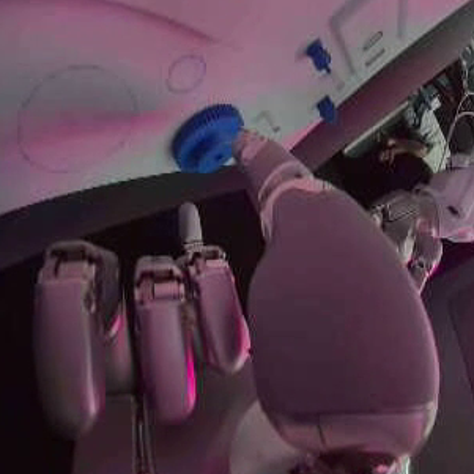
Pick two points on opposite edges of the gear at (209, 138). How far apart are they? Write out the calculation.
Real span ≈ 5.8 cm
Edges: (174, 157), (243, 122)
Apparent span = √((243 - 174)² + (157 - 122)²) = 77 px
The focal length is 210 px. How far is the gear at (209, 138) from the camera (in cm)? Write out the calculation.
Depth = focal length · real span / apparent span = 210 · 5.8 / 77 = 15.8 cm
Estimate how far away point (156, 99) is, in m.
0.105
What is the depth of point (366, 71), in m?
0.206
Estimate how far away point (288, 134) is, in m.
0.280
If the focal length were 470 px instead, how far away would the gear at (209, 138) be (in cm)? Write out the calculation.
Depth = focal length · real span / apparent span = 470 · 5.8 / 77 = 35.4 cm
